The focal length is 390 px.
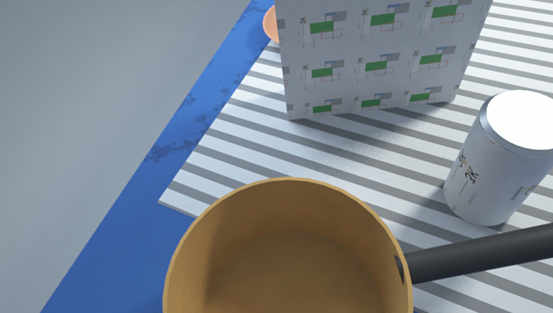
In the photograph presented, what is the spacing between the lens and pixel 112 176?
1548 mm

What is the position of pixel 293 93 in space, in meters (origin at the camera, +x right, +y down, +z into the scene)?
(0.019, -0.072, 0.437)

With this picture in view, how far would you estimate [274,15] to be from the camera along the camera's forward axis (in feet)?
1.884

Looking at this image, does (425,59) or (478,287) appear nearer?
(478,287)

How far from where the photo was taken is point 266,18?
0.562 meters

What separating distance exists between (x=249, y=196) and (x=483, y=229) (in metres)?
0.228

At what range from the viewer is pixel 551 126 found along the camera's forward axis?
28.6 centimetres

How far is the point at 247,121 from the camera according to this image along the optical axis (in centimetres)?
48.1

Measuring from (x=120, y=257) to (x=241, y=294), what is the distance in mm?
135

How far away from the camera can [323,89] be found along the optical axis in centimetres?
43.6

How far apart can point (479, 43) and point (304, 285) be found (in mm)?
400

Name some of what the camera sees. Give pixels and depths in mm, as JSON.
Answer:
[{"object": "can", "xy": [505, 156], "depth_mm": 289}]

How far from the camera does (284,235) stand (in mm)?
384

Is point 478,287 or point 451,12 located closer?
point 478,287

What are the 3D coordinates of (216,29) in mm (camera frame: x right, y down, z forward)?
(-318, -669, 2037)

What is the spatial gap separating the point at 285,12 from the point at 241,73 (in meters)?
0.189

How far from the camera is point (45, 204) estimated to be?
1.501 metres
